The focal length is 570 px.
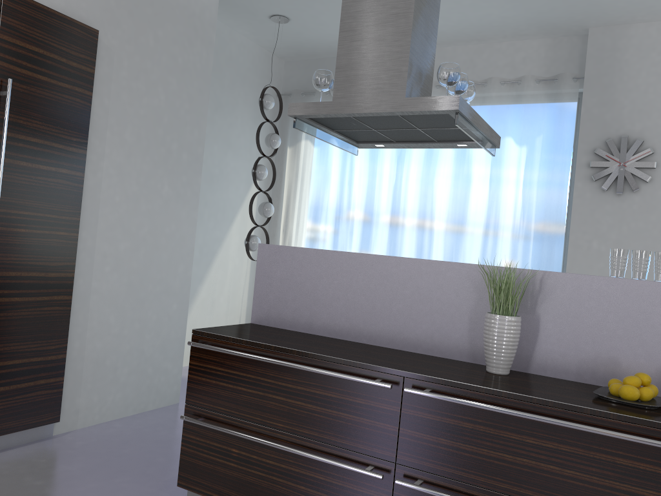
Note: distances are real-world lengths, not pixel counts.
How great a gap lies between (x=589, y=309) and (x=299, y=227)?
4.47 m

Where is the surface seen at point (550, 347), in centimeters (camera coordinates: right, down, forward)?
(94, 42, 243)

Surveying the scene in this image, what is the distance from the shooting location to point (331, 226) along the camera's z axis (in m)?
6.30

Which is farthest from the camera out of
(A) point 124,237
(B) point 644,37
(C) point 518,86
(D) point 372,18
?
(C) point 518,86

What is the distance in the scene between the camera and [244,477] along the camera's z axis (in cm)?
258

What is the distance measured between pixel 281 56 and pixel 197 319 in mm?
3171

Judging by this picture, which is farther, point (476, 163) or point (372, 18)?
point (476, 163)

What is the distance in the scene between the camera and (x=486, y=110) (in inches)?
219

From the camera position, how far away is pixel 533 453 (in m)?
2.00

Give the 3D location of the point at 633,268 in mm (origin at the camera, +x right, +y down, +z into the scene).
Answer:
(1233, 83, 2329)

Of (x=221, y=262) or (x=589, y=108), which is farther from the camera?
(x=221, y=262)

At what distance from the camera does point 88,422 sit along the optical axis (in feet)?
12.3

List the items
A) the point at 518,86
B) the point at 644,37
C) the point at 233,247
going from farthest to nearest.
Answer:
the point at 233,247
the point at 518,86
the point at 644,37

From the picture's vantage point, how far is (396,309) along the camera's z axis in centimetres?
278

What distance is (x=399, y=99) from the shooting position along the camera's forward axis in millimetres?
2899

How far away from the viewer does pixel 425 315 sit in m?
2.71

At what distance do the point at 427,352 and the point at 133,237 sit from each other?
2273mm

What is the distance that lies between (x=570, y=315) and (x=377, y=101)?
140 centimetres

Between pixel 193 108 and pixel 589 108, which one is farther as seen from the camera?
pixel 589 108

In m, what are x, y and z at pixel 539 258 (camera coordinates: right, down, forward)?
(1.92, 0.10, 5.26)

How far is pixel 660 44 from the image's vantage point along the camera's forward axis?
4828mm

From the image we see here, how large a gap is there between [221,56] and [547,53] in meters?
3.20

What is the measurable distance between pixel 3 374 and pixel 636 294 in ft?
10.4
